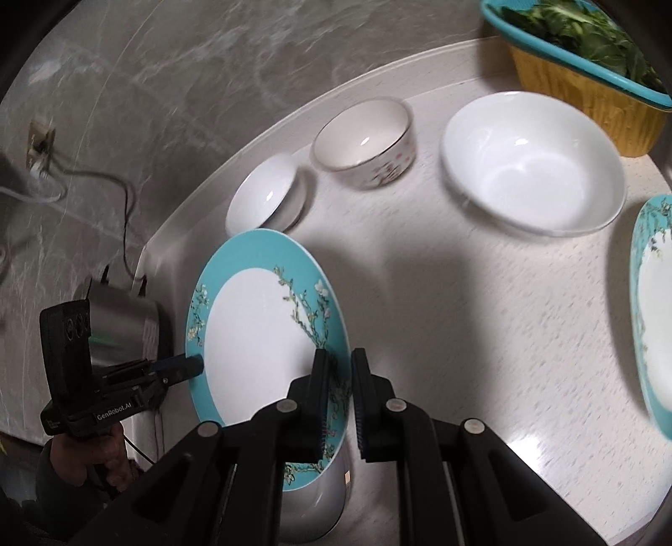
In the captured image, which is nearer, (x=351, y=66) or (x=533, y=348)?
(x=533, y=348)

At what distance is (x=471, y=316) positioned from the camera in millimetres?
170

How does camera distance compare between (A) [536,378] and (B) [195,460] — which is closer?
(B) [195,460]

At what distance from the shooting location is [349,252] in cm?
24.6

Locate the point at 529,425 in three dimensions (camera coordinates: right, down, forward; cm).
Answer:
(13.0, 9.3, 12.0)

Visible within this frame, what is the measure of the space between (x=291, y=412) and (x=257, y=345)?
4.06 inches

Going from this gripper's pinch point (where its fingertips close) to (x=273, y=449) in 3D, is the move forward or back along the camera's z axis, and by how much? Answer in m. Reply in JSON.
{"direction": "back", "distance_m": 0.072}

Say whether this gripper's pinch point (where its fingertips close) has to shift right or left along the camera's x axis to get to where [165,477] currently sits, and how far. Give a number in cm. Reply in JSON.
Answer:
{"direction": "left", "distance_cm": 4.6}

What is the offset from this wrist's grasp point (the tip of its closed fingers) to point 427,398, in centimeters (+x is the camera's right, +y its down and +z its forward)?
(6.4, 4.4, 3.7)

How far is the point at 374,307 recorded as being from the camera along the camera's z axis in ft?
0.704

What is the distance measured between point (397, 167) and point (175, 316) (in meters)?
0.449

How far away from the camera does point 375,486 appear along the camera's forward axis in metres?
0.160

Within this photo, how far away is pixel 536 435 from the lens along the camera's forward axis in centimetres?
11.4

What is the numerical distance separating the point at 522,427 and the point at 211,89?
50.6cm

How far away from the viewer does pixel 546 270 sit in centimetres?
15.0

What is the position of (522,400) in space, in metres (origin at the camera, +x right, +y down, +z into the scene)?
(0.125, 0.076, 0.129)

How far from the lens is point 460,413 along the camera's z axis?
150 millimetres

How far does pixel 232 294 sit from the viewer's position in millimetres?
193

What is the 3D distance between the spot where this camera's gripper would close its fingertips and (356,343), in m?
0.084

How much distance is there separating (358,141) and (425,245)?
6.03 inches

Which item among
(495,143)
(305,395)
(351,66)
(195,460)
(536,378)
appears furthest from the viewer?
(351,66)

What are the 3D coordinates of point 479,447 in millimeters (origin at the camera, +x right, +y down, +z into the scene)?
(39, 44, 54)

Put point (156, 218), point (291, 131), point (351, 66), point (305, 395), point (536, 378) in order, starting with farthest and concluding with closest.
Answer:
point (156, 218), point (291, 131), point (351, 66), point (536, 378), point (305, 395)

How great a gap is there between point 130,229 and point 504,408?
2.521ft

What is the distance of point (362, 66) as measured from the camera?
0.257m

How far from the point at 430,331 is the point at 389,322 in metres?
0.035
